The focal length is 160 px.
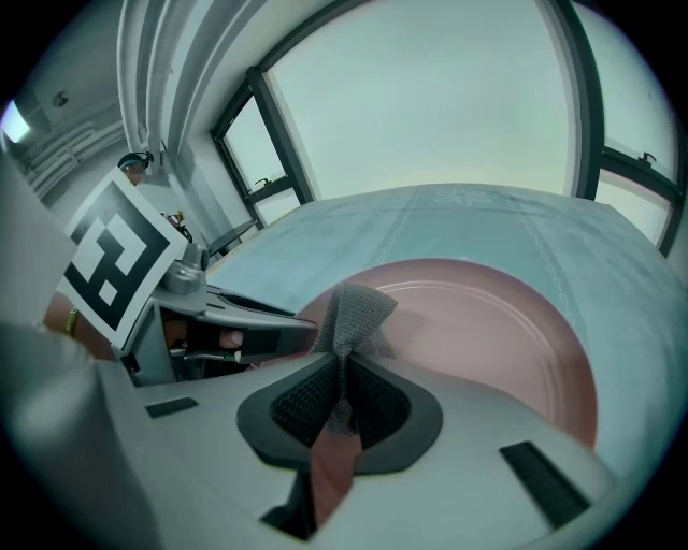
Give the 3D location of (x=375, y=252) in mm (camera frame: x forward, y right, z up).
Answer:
(264, 54, 34)

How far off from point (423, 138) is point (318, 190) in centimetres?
78.3

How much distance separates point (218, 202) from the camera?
1.41 m

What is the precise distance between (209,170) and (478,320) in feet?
7.24

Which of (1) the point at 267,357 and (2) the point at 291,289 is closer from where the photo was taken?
(1) the point at 267,357

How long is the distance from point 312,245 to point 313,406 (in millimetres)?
325

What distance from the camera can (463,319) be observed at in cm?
12.9

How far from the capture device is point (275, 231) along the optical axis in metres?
0.57

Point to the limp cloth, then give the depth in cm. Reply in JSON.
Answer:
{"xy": [356, 310], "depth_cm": 10.6}

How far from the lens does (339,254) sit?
0.30 meters

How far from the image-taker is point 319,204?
27.69 inches

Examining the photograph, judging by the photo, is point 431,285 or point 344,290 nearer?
point 344,290

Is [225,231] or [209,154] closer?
[209,154]

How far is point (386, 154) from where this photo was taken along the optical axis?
2.373 feet

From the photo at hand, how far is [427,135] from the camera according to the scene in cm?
56.2

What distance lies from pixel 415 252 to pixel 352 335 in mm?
181

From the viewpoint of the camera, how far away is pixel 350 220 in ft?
1.36

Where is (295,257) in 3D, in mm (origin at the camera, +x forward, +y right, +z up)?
(344, -104, 36)
